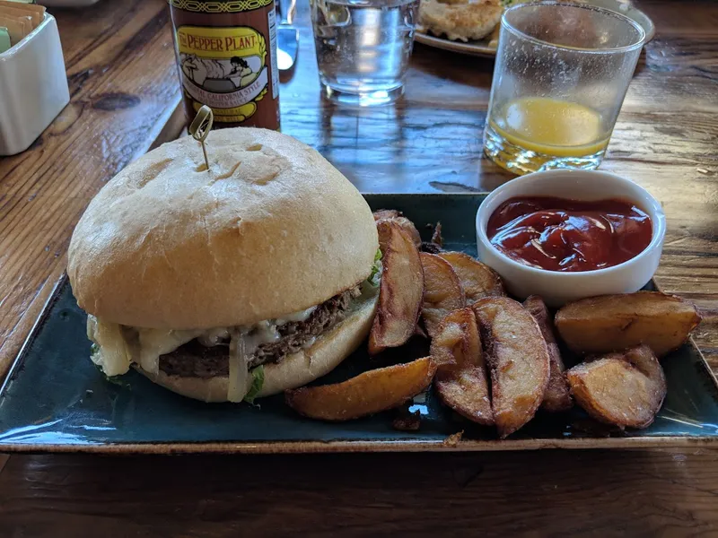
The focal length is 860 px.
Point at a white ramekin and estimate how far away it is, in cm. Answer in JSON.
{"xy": [573, 281], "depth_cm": 35.5}
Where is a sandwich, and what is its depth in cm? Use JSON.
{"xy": [226, 267], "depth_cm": 31.4}
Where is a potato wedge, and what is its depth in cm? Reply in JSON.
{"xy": [363, 393], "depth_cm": 32.0}
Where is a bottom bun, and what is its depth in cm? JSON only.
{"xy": [289, 366], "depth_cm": 33.5}
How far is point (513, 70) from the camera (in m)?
0.475
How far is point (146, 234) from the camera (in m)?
0.318
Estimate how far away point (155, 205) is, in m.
0.325
